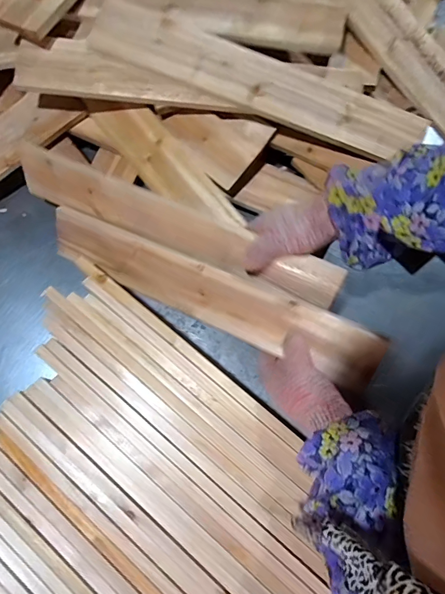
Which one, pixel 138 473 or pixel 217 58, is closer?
pixel 138 473

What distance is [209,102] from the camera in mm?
565

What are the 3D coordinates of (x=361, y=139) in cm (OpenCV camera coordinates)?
(20.2, -22.7, 55.5)

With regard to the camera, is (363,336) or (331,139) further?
(331,139)

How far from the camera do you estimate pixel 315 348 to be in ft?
1.547

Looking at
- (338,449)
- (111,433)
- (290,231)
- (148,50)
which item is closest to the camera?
(338,449)

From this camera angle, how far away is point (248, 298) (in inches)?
18.93

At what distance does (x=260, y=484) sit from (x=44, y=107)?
2.076 ft

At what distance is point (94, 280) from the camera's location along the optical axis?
0.529 meters

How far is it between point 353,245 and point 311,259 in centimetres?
5.1

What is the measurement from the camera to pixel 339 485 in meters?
0.377

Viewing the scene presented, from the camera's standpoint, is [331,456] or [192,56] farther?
[192,56]

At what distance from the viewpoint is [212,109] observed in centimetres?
57.7

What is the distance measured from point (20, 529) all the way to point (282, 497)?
0.311 meters

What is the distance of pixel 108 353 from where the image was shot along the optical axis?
50.6 centimetres

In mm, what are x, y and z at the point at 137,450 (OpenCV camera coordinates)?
(-105, 190, 473)

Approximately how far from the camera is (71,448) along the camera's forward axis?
0.475 m

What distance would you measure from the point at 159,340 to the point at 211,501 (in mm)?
207

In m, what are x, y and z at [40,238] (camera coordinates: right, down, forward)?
(-0.303, -0.097, 0.637)

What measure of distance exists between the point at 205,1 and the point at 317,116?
0.242 meters

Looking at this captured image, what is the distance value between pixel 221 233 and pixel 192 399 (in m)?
0.214

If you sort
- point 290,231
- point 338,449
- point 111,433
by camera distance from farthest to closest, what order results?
point 111,433 > point 290,231 > point 338,449

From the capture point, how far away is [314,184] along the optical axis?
0.616m
